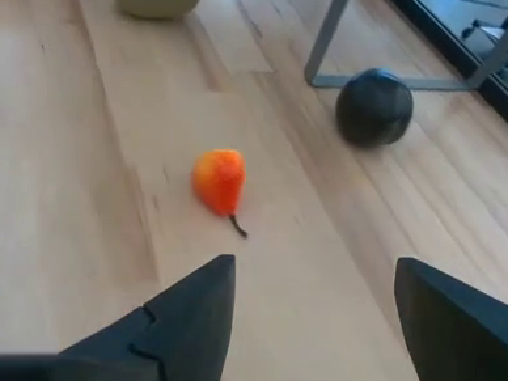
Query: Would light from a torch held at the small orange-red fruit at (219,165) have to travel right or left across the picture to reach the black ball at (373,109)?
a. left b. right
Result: b. right
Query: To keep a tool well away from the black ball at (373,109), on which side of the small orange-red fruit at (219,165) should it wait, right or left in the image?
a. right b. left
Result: b. left
